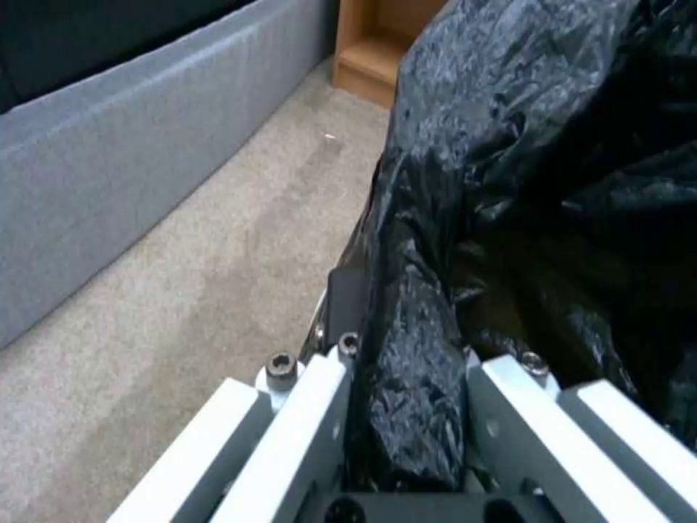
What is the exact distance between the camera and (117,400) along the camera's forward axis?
0.405 meters

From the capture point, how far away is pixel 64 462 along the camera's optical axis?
1.190 ft

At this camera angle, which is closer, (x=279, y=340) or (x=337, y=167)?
(x=279, y=340)

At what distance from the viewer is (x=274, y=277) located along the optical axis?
0.546 m

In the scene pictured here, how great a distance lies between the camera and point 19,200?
0.372 m

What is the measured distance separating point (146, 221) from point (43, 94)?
0.178 metres

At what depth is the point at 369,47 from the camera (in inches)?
38.52

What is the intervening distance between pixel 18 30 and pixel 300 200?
402 mm

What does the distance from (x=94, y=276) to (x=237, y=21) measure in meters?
0.395

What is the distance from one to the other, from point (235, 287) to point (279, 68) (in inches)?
16.86

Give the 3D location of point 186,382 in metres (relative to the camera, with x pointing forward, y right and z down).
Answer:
(0.431, -0.198, 0.111)

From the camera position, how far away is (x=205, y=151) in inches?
24.08

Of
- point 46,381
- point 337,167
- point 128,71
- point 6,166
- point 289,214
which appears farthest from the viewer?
point 337,167

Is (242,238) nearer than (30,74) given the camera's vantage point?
No

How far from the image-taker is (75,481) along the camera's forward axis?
1.164ft

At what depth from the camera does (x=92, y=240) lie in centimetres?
46.3

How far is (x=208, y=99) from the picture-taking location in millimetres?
586

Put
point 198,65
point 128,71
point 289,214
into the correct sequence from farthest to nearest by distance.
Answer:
point 289,214, point 198,65, point 128,71

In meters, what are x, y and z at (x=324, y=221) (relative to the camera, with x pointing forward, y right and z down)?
(0.638, -0.041, -0.053)

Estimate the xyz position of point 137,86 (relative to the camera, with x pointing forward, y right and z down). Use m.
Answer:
(0.463, -0.278, -0.173)

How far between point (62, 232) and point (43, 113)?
0.104 m

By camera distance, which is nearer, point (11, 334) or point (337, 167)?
point (11, 334)

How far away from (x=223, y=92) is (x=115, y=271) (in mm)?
283
